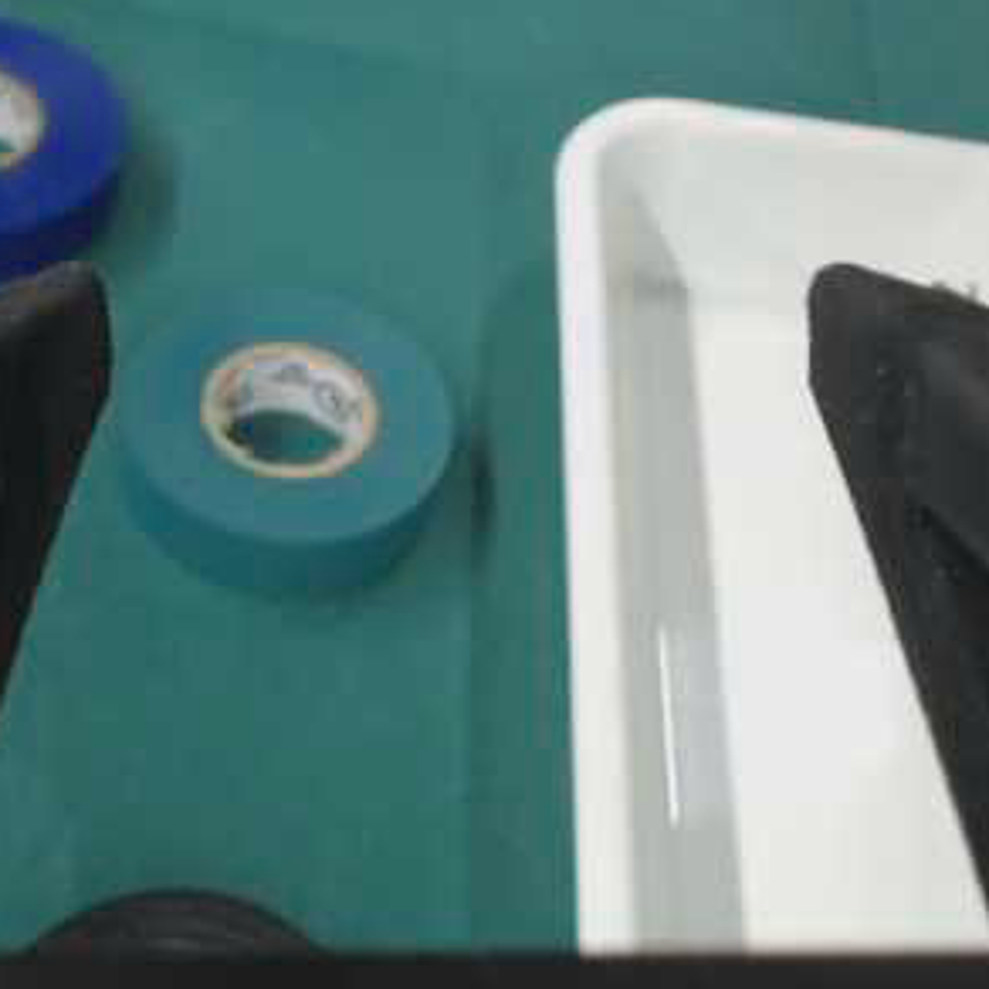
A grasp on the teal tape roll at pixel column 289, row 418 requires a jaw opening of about 6.7 cm.
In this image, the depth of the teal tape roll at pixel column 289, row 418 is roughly 47.6 cm.
